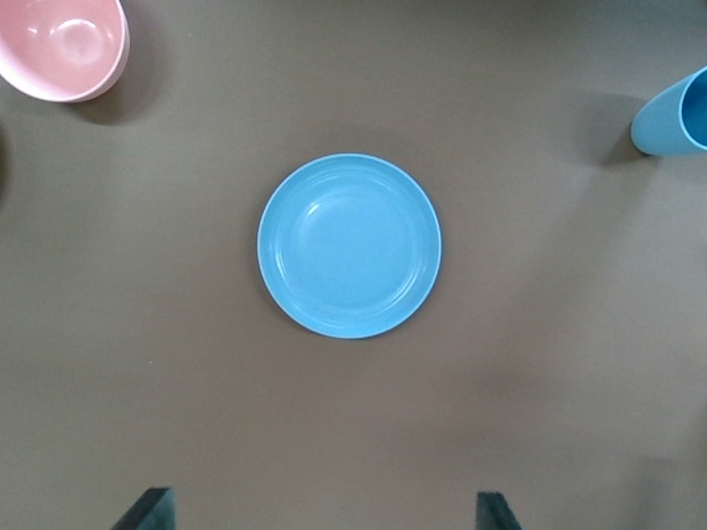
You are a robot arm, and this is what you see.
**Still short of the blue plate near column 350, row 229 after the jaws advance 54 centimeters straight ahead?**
no

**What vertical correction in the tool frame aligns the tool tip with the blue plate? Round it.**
up: 11 centimeters

